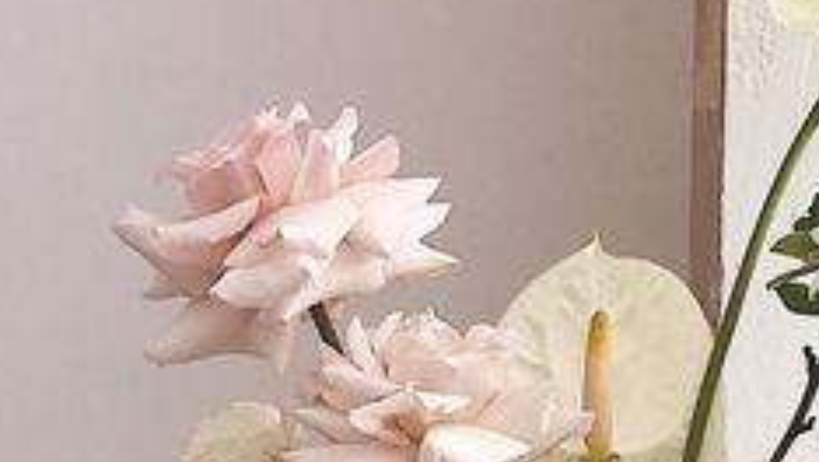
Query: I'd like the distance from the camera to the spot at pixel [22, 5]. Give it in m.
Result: about 1.72 m
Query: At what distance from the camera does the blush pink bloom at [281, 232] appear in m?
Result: about 1.21 m
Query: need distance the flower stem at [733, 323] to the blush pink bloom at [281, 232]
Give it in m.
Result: about 0.17 m
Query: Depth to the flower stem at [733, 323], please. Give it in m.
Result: about 1.29 m
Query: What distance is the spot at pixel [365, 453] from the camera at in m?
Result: about 1.23 m
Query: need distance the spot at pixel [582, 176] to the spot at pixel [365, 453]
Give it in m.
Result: about 0.51 m
